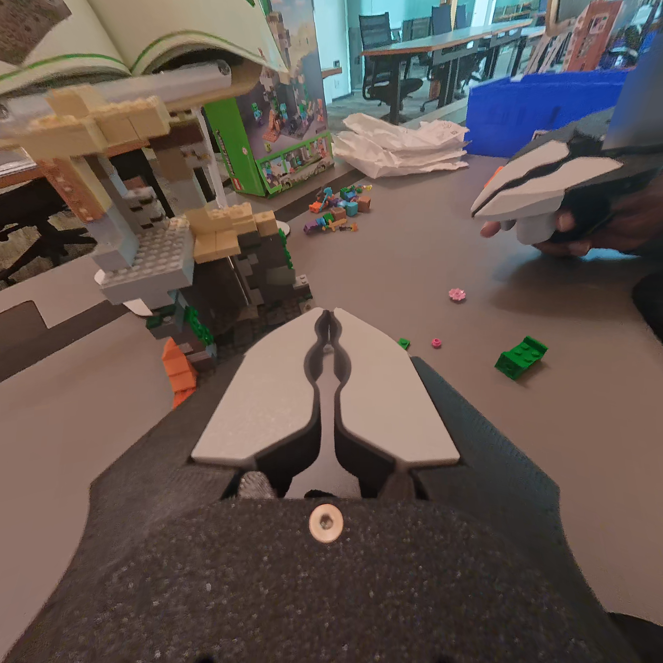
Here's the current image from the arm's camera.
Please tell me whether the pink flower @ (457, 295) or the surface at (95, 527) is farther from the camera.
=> pink flower @ (457, 295)
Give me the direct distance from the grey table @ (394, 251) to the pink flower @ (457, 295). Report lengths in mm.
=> 103
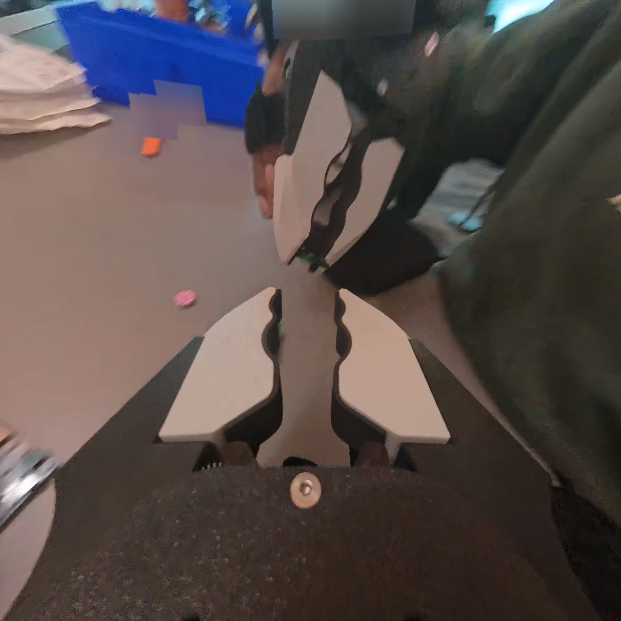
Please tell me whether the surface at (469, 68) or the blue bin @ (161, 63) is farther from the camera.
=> blue bin @ (161, 63)
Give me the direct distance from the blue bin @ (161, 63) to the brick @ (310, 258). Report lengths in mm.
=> 470
